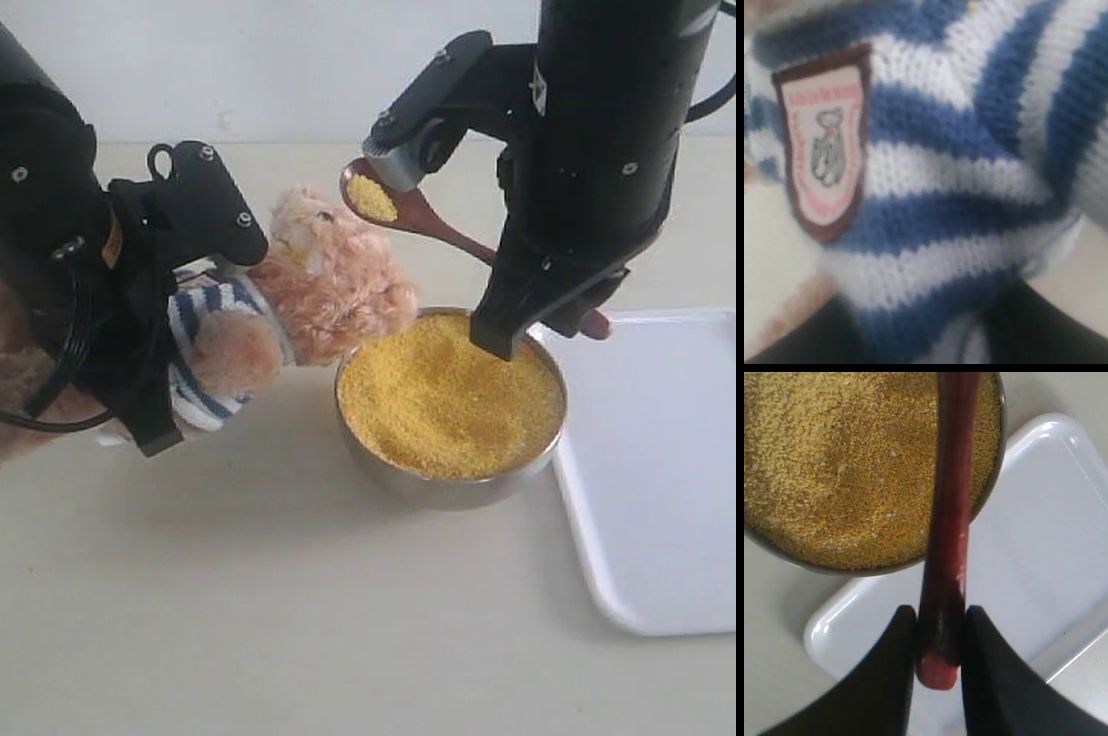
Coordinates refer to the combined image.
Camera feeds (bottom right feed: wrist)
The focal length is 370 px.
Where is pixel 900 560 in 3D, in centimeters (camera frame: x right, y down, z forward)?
(-1.5, 0.4, 21.6)

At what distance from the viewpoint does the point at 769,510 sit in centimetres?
19.4

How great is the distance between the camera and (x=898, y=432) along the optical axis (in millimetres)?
198

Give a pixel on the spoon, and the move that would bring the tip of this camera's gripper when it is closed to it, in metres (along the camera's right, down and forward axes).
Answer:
(950,485), offset (0.003, -0.046, -0.015)

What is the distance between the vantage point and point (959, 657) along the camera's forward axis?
0.349 feet

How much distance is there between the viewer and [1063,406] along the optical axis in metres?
0.27

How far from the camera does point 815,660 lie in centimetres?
29.3

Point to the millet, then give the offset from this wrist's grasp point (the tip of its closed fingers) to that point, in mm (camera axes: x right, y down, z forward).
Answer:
(837, 456), offset (-52, -78, 79)

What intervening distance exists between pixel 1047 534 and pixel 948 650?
221mm

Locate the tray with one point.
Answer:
(1064, 554)

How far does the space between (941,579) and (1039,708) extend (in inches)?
1.79

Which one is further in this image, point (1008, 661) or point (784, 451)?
point (784, 451)

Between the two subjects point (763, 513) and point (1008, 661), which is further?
point (763, 513)

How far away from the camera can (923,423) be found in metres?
0.20

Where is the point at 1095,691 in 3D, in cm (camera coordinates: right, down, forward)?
(16.6, 13.5, 37.0)

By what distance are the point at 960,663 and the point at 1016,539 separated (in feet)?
0.66

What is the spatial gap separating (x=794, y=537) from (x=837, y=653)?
13.0 centimetres

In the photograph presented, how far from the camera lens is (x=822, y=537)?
0.20m

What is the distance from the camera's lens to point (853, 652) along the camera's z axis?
300 millimetres
